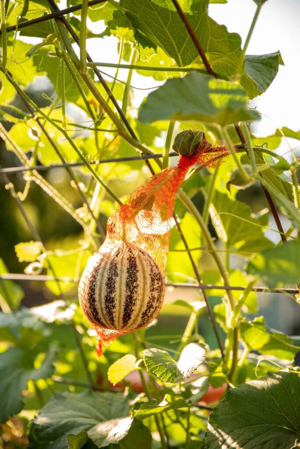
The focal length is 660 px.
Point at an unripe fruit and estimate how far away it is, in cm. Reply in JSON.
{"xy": [120, 287], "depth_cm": 83.4}
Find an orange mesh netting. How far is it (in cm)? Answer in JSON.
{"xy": [156, 211], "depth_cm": 92.7}
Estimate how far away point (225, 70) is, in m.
0.923
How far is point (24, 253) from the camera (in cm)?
133.2
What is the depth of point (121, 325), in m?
0.842
